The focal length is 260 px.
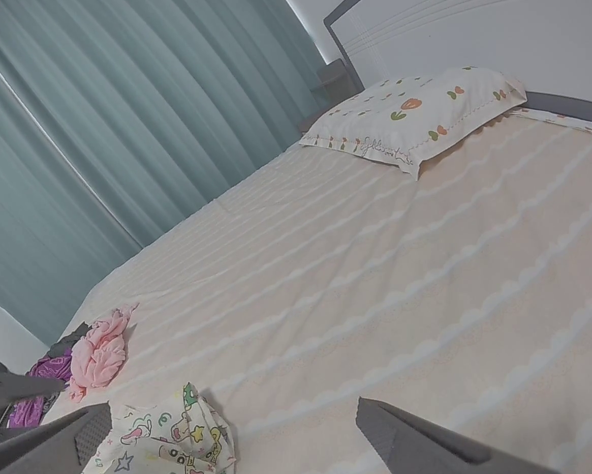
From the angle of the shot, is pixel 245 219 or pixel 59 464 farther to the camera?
pixel 245 219

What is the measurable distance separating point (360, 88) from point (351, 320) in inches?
52.06

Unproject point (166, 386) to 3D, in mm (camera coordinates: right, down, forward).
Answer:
(-208, 251, 358)

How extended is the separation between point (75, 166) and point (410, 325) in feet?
6.388

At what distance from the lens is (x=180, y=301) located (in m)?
0.591

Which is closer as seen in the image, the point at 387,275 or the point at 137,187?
the point at 387,275

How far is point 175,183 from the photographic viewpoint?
1571 mm

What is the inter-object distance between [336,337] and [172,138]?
5.185ft

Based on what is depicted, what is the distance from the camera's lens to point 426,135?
1.729ft

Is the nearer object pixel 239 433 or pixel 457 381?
pixel 457 381

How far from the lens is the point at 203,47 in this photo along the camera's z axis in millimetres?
1318

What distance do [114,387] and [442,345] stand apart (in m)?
0.601

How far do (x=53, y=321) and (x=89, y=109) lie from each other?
1.906 metres

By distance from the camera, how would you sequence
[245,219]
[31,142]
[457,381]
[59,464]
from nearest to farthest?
[59,464]
[457,381]
[245,219]
[31,142]

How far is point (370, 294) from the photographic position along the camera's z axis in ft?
1.138

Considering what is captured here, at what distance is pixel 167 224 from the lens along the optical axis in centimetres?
165.6

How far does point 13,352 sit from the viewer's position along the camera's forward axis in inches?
52.42

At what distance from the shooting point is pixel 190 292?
0.603m

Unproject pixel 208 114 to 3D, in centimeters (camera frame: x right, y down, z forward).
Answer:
(-49.1, -75.3, 147.9)

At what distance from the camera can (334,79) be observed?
1.370 m

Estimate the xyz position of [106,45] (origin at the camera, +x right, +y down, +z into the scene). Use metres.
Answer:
(-1.017, -1.207, 1.129)

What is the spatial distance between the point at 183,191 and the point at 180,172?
0.433 feet

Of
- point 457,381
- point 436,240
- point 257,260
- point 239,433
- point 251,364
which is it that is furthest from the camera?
point 257,260
